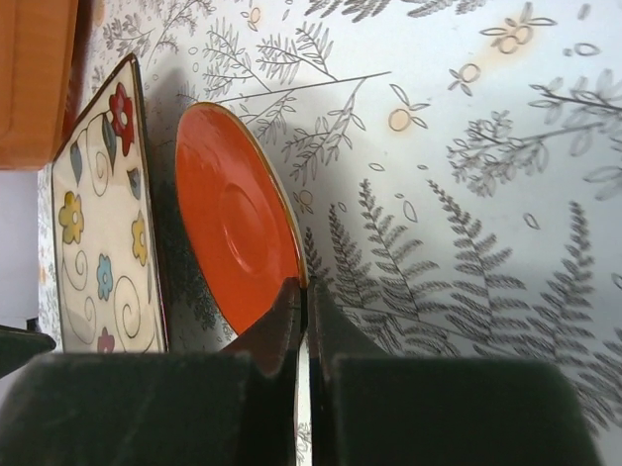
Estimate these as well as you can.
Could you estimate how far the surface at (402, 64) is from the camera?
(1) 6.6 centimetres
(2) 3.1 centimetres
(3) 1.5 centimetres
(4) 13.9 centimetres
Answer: 4
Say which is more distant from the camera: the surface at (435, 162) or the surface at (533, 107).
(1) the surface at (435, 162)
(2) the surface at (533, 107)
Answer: 1
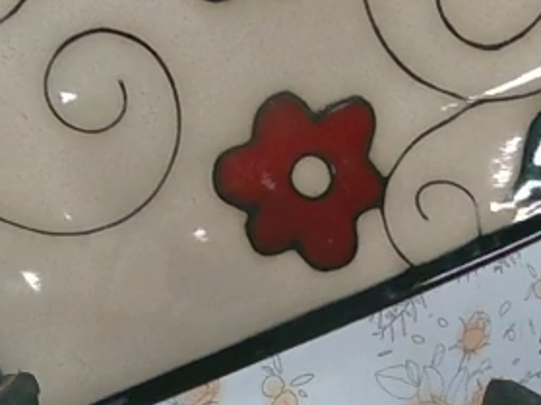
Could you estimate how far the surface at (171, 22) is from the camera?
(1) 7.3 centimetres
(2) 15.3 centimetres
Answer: 2
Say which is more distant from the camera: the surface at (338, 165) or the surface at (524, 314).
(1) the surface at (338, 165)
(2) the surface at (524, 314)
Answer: 2
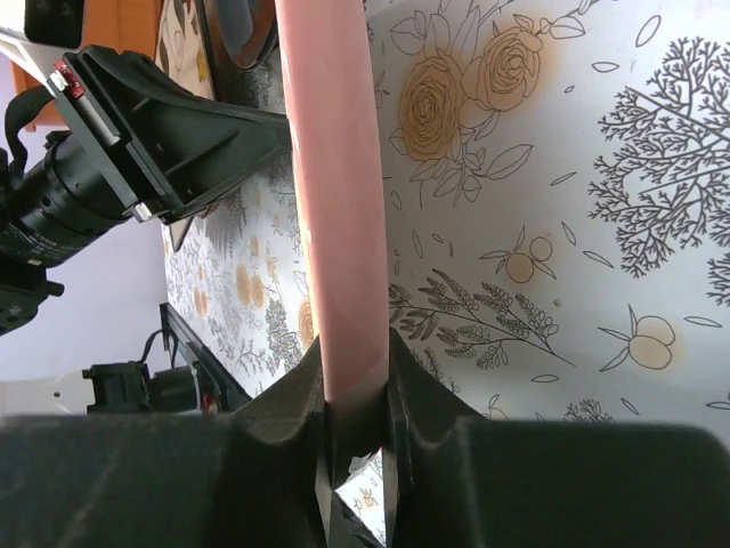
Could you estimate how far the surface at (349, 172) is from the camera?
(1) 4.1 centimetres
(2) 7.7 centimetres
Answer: 2
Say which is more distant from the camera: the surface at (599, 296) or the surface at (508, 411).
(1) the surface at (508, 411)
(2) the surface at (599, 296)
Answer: 1
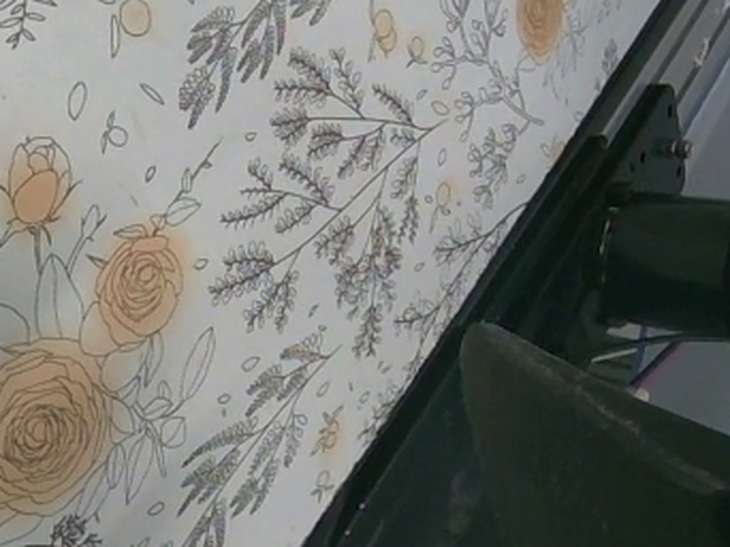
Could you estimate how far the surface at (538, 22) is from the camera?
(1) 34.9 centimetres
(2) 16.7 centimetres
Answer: 1
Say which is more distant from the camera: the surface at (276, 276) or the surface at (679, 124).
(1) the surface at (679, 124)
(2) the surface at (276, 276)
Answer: 1
